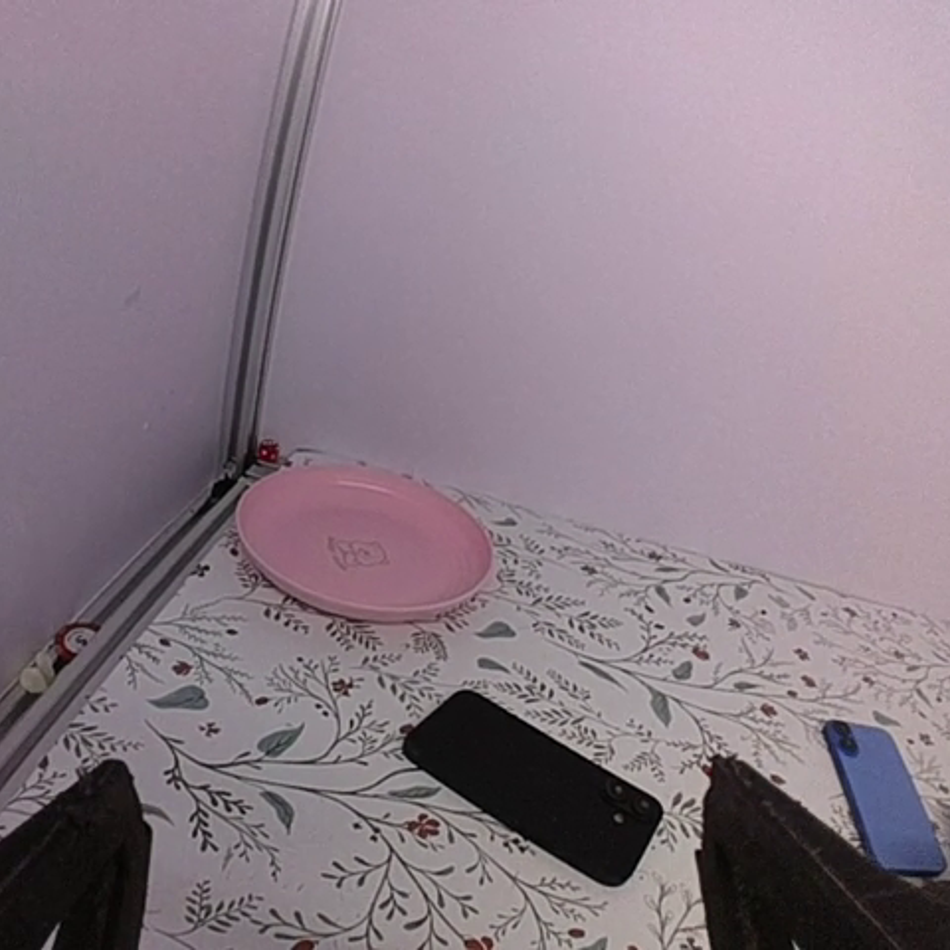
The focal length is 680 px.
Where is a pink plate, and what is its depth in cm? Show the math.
Position in the image: (359, 543)
Opposite edges: (242, 544), (489, 544)
Span in the image = 489 - 242 = 247 px
Physical span ≈ 19.4 cm
Depth = focal length · physical span / span in the image = 680 · 19.4 / 247 = 53.4 cm
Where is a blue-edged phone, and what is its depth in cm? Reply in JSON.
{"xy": [891, 820], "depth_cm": 33.8}
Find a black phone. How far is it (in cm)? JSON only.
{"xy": [543, 790], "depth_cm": 34.1}
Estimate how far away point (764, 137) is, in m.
0.49
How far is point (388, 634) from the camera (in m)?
0.45
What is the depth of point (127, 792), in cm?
8.7
